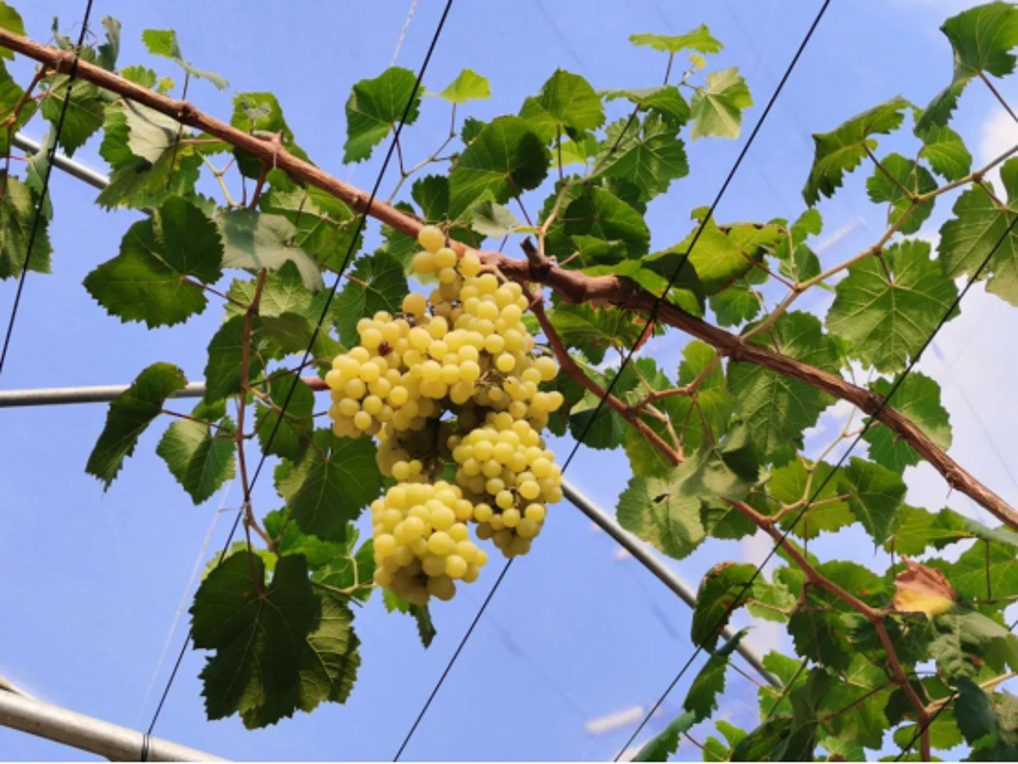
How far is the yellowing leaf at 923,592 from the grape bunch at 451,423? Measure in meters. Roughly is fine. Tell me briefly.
Around 0.5 meters, point to point.
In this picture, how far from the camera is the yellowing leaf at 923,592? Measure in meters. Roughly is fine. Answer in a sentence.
That's 1.6 meters.
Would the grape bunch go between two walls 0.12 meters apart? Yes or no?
no
